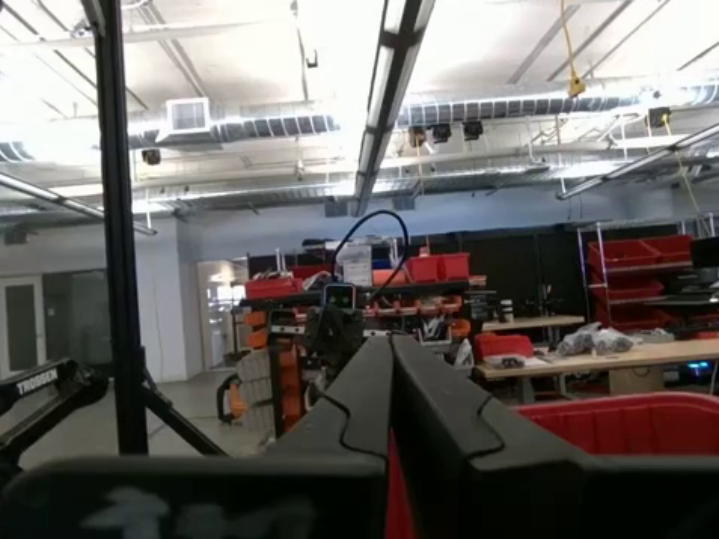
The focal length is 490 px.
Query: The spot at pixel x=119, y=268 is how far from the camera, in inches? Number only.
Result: 31
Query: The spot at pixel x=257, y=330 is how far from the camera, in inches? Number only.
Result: 125
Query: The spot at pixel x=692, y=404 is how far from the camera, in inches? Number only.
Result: 21
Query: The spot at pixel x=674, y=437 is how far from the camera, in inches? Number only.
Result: 21
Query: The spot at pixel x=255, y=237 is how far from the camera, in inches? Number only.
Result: 223
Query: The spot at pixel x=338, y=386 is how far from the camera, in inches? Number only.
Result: 3
